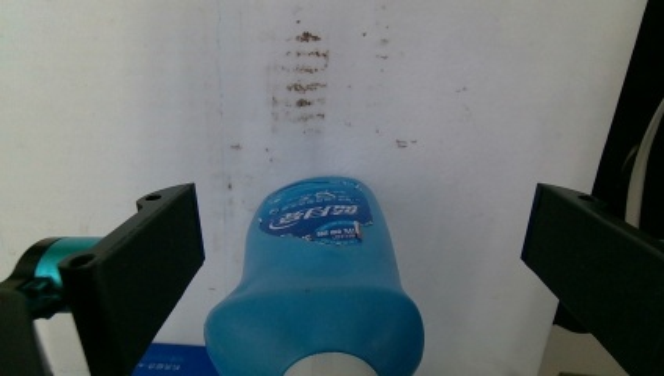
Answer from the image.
For my depth test, please say which of the spot at [5, 210] and the bottle at [321, 274] is the farther object. The spot at [5, 210].
Tell me the distance between the spot at [473, 273] and the bottle at [321, 274]. 21.4 centimeters.
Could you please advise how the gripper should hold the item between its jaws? Gently, from both sides.
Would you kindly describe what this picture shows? A blue plastic bottle with a torn label lies on a white surface with brown marks, between two black gripper jaws.
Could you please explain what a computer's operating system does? It manages the computer's hardware and lets other programs run.
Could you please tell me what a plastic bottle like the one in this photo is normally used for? It is normally used to store and dispense a liquid or similar product.
Please report the distance between the lens and the spot at [473, 273]. 29.4 centimeters.
Estimate the real-world distance between the spot at [453, 24] and the spot at [354, 83]. 8.0 centimeters.
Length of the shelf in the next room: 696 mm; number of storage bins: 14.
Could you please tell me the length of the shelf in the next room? 696 mm.
